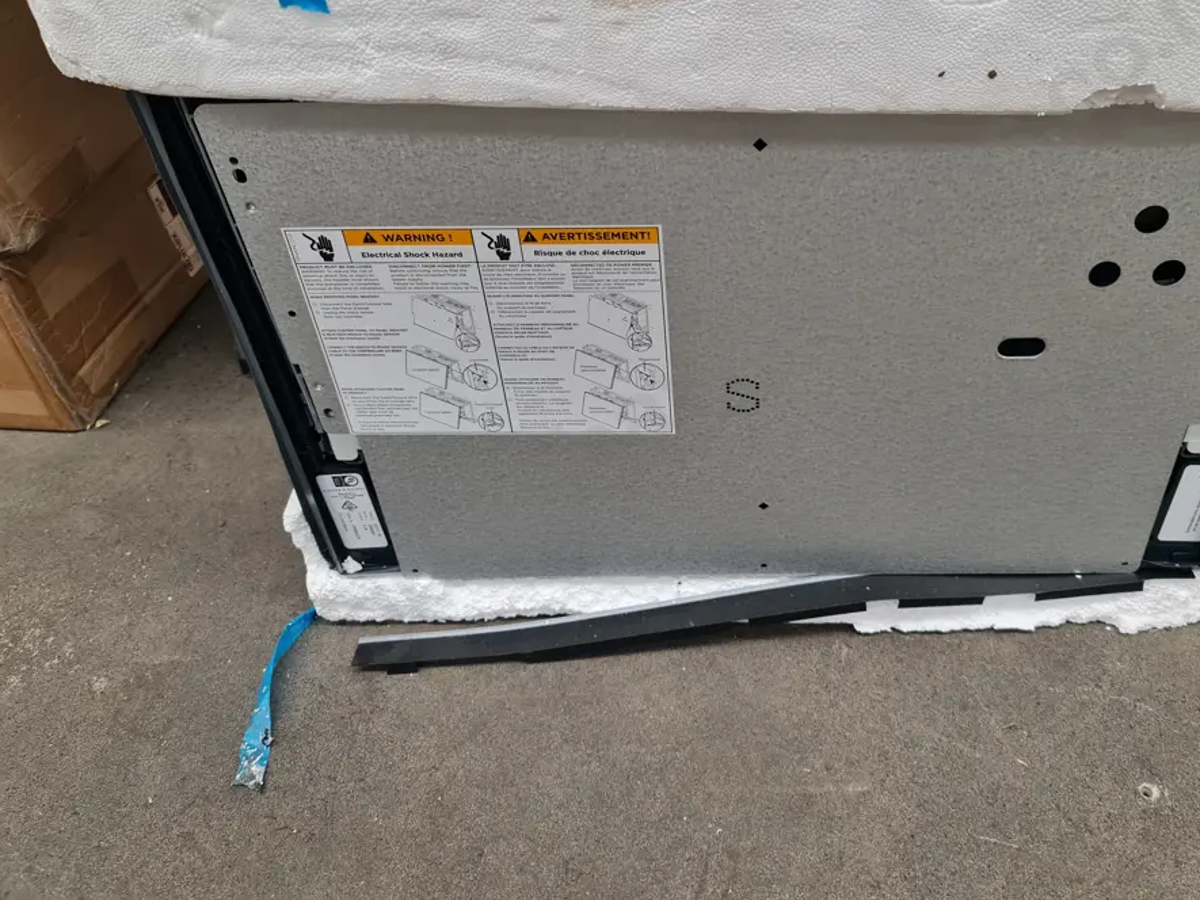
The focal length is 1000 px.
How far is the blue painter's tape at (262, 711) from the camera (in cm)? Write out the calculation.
Opposite edges: (301, 612), (246, 787)
Real size ≈ 12.0 cm
Size in pixels = √((301 - 246)² + (787 - 612)²) = 183 px
Depth = focal length · real size / size in pixels = 1000 · 12.0 / 183 = 65.6 cm
